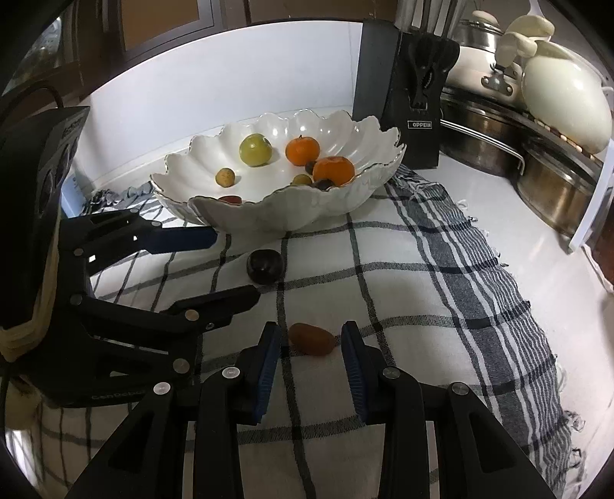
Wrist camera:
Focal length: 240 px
* **the dark plum near (x=264, y=266) observed depth (centimeters):** 17.0
* **extra camera distance the black knife block near (x=399, y=92) compared to the small brown fruit near (x=312, y=339) (centimeters):** 9.2
* **distance from camera to the cloth near (x=422, y=307) (centimeters):** 15.3
* **lens-to-white scalloped bowl near (x=291, y=211) distance (centimeters):** 16.3
* **sensor-to-surface at (x=286, y=354) distance (centimeters):** 14.0
* **the surface at (x=354, y=141) range from camera (centimeters):** 28.6
* **excess range of the surface at (x=167, y=163) relative to the surface at (x=243, y=366) (centimeters):** 15.6
* **farther from camera (the surface at (x=276, y=447) vs the surface at (x=162, y=160)):** surface at (x=162, y=160)
